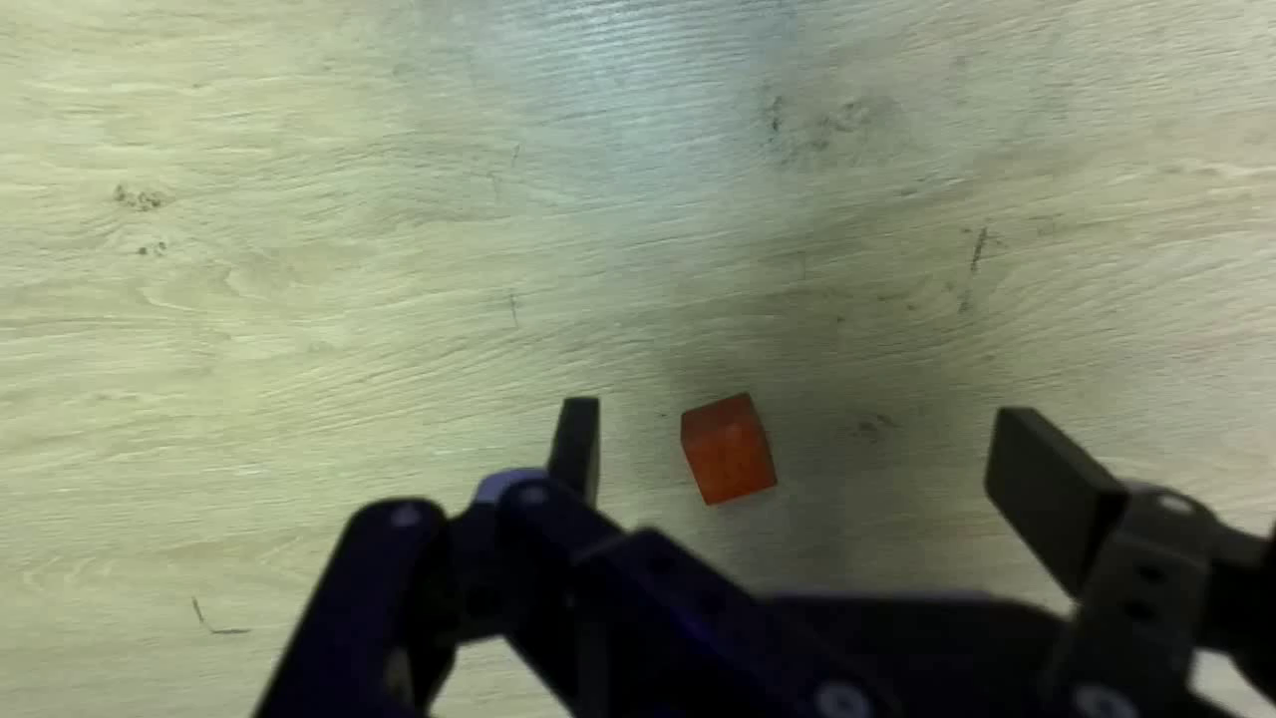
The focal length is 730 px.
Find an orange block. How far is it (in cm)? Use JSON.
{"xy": [724, 437], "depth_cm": 36.3}
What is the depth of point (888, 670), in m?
0.084
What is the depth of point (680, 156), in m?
0.361
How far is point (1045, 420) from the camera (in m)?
0.146
